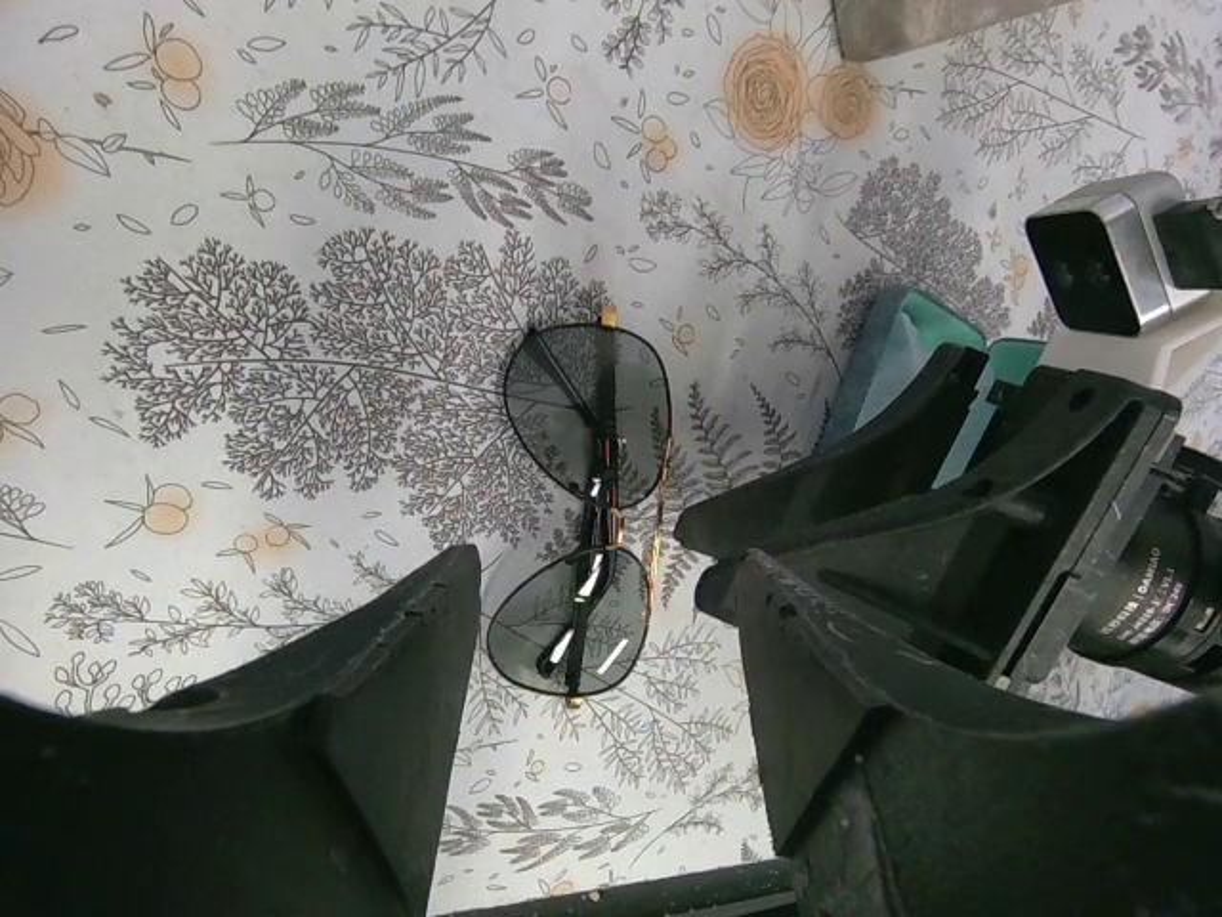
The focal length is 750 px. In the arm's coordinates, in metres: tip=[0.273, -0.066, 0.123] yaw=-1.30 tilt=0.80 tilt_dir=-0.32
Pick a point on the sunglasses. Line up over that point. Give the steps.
Sunglasses: pixel (587, 518)
Going straight down, the gripper lands at: (437, 453)
Offset right in the picture ≈ 0.056 m
Offset up in the picture ≈ -0.030 m
Picture right, in the arm's axes = (cos(yaw), sin(yaw)) = (cos(-1.30), sin(-1.30)) = (0.267, -0.964)
Picture up, in the arm's axes = (-sin(yaw), cos(yaw)) = (0.964, 0.267)
Move = offset right * picture right + offset up * picture up = 0.056 * (0.267, -0.964) + (-0.030) * (0.964, 0.267) = (-0.014, -0.062) m
Goal = tip + move = (0.273, -0.066) + (-0.014, -0.062) = (0.259, -0.128) m
Length of the move = sqrt((-0.014)^2 + (-0.062)^2) = 0.064 m
Lined up already (within 0.02 m)? 0.064 >= 0.02, so no
